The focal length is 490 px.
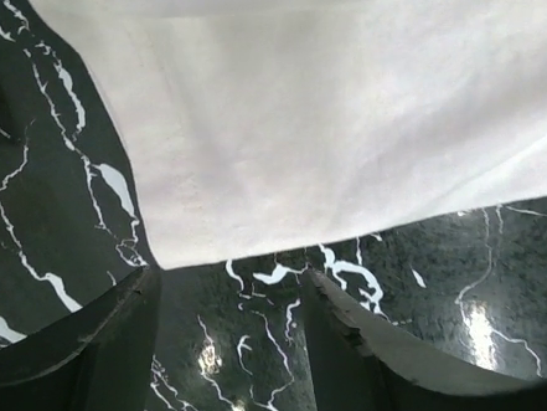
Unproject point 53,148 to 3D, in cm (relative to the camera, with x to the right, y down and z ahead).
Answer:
(-9.1, -2.4, 19.5)

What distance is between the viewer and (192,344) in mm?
245

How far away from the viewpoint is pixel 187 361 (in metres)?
0.25

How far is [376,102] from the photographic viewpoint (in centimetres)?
16.9

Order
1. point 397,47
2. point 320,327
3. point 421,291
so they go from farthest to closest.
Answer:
point 421,291 → point 397,47 → point 320,327

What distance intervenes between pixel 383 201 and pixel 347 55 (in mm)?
57

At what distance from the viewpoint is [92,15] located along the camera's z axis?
0.503ft

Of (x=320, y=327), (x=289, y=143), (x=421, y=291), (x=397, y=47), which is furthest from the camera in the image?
(x=421, y=291)

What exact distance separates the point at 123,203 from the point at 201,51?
0.08 metres

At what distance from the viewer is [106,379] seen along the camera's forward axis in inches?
3.45

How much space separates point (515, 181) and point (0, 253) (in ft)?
0.75

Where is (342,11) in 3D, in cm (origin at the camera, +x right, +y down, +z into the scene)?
(2.2, -6.1, 15.5)

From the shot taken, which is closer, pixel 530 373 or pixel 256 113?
pixel 256 113

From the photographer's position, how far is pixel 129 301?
4.21 inches

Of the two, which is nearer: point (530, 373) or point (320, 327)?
point (320, 327)

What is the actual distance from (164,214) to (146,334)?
0.08m

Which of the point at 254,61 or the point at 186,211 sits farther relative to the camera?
the point at 186,211

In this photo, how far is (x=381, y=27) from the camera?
15.7 centimetres

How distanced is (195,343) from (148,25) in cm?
15.5

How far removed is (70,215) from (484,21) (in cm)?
17.7

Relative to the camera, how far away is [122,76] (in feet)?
0.55

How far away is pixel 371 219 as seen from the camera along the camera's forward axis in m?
0.18

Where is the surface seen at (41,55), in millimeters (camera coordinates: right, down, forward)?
(-87, -56, 175)
